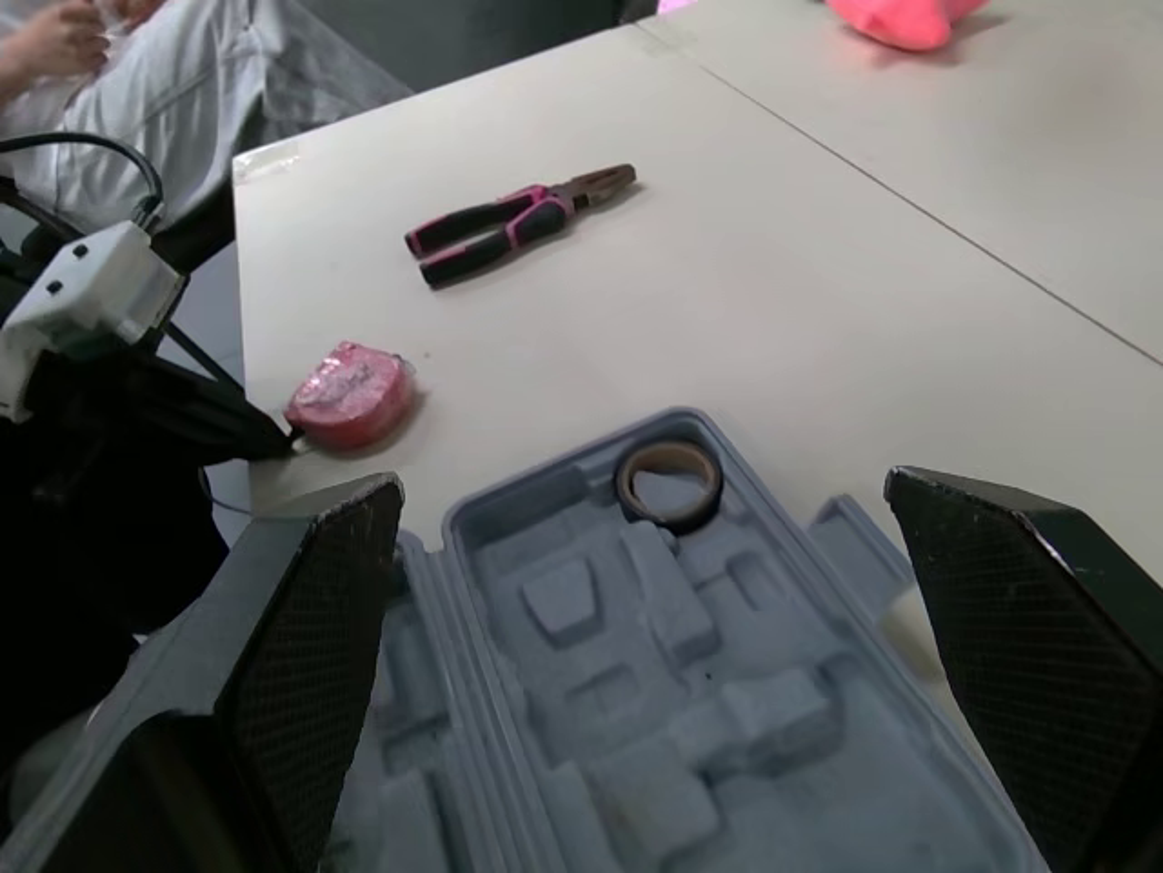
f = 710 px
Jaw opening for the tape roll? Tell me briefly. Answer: Just about 4.4 cm.
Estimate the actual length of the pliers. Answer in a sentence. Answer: I'd put the pliers at 14.8 cm.
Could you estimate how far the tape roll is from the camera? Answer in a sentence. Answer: It's roughly 30.1 cm from the lens.
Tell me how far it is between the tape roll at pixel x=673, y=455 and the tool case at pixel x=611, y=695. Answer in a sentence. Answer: They're about 10.4 cm apart.
